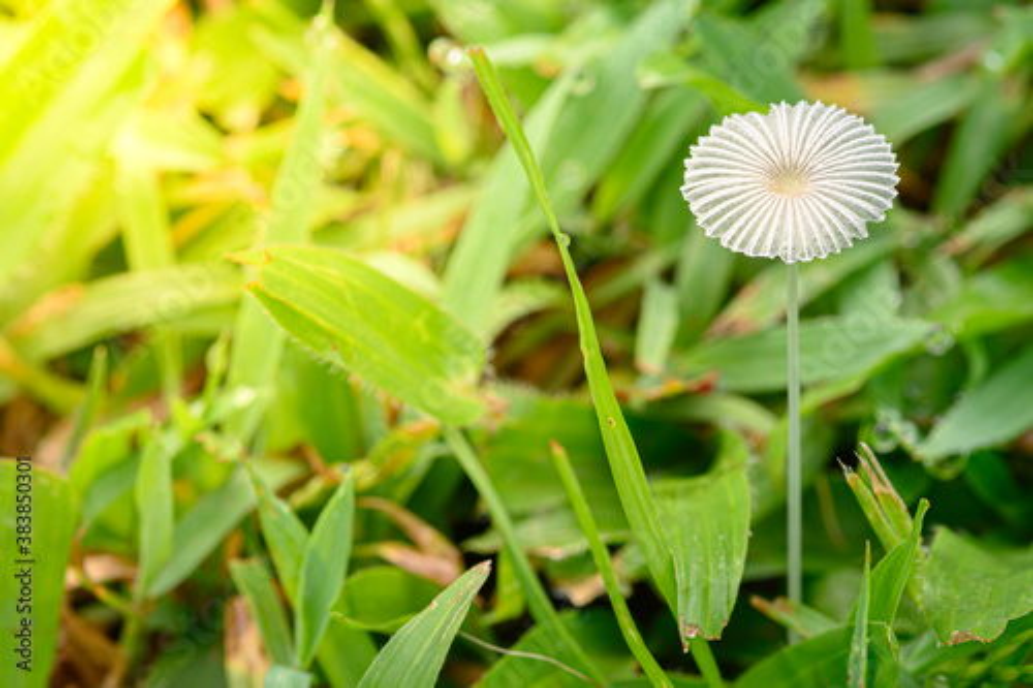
The span of the long curved grass blade at <596, 370> along its longest direction is 64 millimetres.
Side to side, the width of the pleated mushroom cap is about 18 millimetres.
Measured in 3D, the distance from the pleated mushroom cap at <790, 180> to the thin white stem at <794, 445> is 27 millimetres.
In this image, the depth of the thin white stem at <794, 445> is roughly 140 millimetres.
